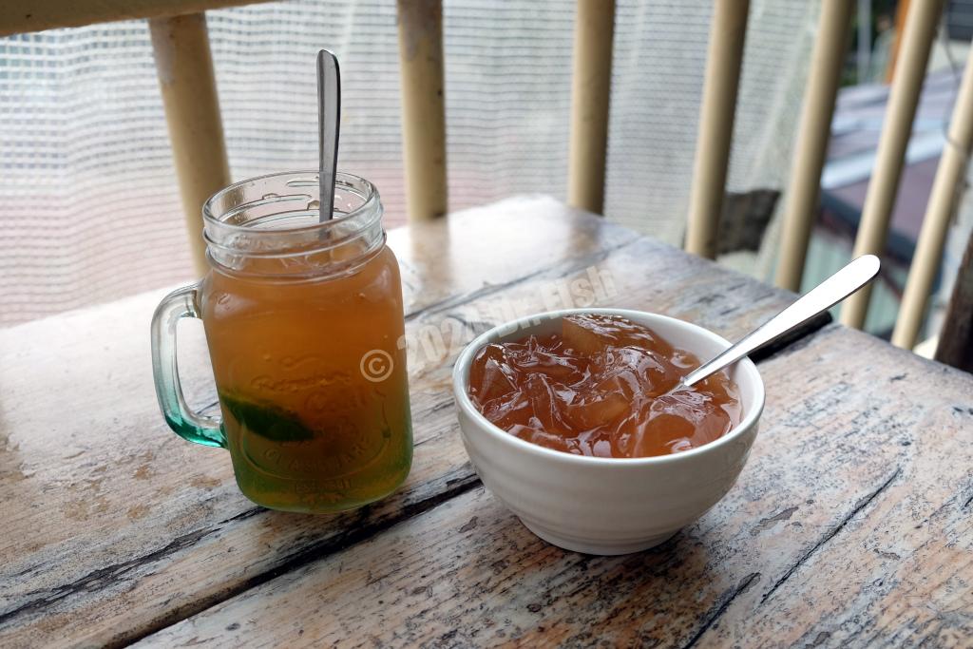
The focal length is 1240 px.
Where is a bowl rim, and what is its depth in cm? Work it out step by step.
Pixel: (590, 459)
Opposite edges: (452, 377), (762, 410)
Apparent size = sqrt((762 - 452)^2 + (410 - 377)^2) = 312 px
Real size ≈ 12.0 cm
Depth = focal length * real size / apparent size = 1240 * 12.0 / 312 = 47.7 cm
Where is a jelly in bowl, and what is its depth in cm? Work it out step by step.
Pixel: (604, 440)
Opposite edges: (458, 405), (751, 446)
Apparent size = sqrt((751 - 458)^2 + (446 - 405)^2) = 296 px
Real size ≈ 11.4 cm
Depth = focal length * real size / apparent size = 1240 * 11.4 / 296 = 47.8 cm
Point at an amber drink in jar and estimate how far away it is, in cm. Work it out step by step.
Pixel: (298, 345)
Opposite edges: (276, 175), (319, 511)
Apparent size = sqrt((319 - 276)^2 + (511 - 175)^2) = 339 px
Real size ≈ 13.6 cm
Depth = focal length * real size / apparent size = 1240 * 13.6 / 339 = 49.7 cm
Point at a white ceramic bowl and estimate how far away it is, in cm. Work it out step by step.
Pixel: (601, 481)
Opposite edges: (470, 457), (747, 454)
Apparent size = sqrt((747 - 470)^2 + (457 - 454)^2) = 277 px
Real size ≈ 10.5 cm
Depth = focal length * real size / apparent size = 1240 * 10.5 / 277 = 47.0 cm
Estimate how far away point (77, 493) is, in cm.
54.6
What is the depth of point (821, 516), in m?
0.524
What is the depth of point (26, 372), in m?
0.645
